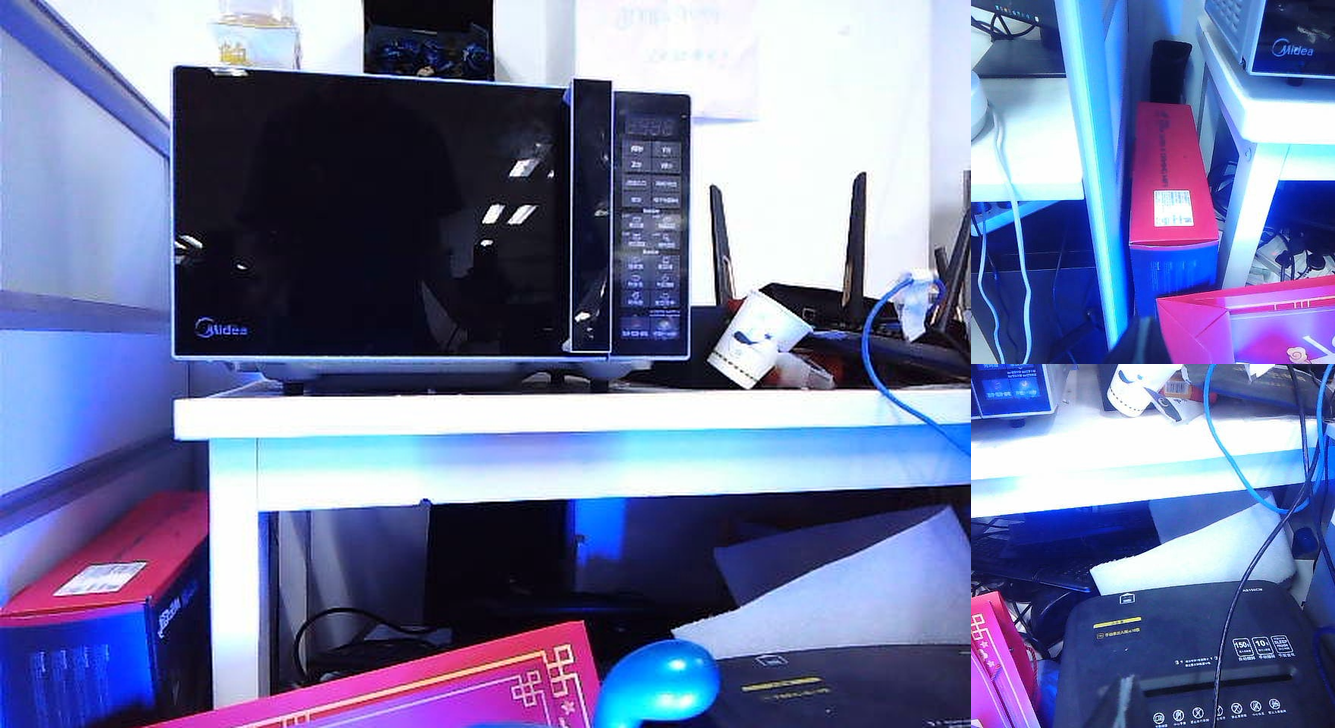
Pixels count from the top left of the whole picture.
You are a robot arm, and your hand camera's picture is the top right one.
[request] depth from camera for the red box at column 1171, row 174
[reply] 0.525 m.
